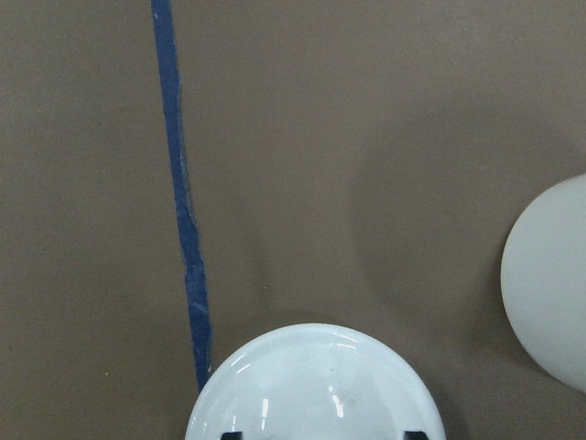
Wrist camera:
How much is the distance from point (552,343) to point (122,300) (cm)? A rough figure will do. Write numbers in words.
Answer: Eighteen centimetres.
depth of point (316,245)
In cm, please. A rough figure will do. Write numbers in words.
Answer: Twenty centimetres.
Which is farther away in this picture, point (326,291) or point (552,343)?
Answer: Point (326,291).
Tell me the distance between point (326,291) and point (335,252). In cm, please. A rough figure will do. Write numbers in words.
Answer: Two centimetres.
